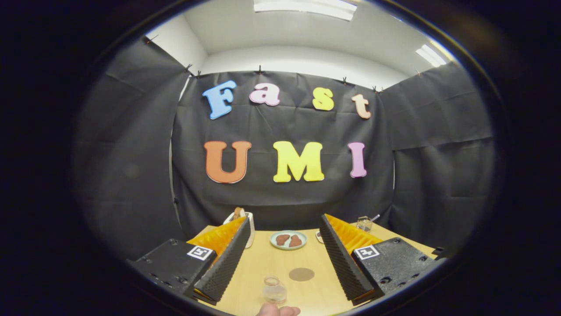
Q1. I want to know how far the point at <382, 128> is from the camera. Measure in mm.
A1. Roughly 1054mm.

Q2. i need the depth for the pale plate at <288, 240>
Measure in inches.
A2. 26.1in.

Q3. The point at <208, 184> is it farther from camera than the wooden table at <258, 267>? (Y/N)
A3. Y.

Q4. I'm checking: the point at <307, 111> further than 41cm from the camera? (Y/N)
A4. Y.

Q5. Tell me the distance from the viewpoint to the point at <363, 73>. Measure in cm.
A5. It's roughly 111.1cm from the lens.

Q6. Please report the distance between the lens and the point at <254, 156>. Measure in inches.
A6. Its depth is about 34.9in.

